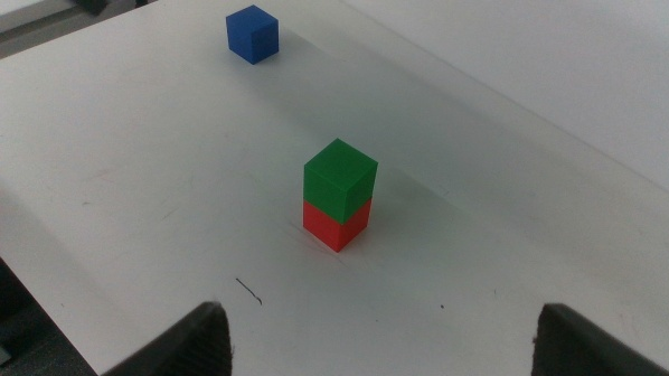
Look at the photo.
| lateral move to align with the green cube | Left by 0.025 meters |
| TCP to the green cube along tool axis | 0.343 meters |
